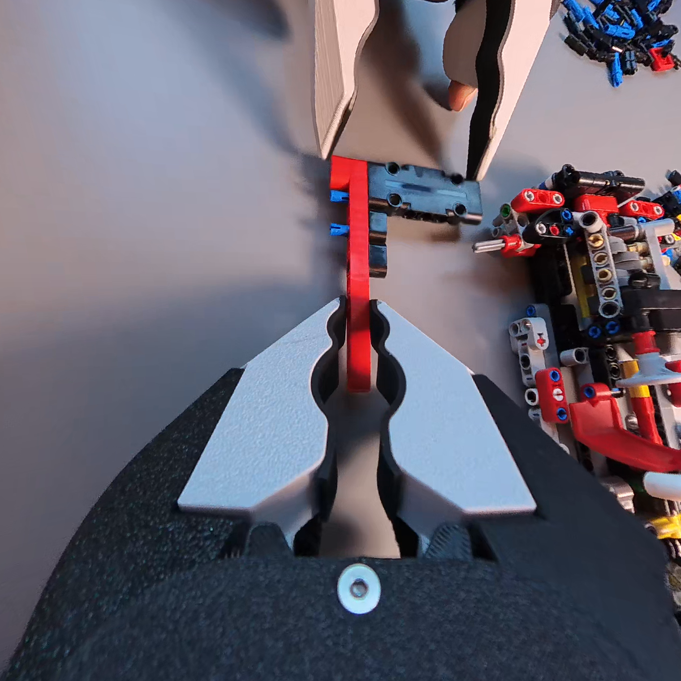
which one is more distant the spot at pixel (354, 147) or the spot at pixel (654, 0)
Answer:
The spot at pixel (654, 0)
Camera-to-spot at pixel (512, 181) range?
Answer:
Roughly 0.193 m
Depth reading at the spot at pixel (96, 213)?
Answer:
Roughly 0.142 m
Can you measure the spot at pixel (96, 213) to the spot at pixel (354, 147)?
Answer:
Roughly 0.113 m
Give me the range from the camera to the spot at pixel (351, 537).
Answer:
Roughly 0.138 m
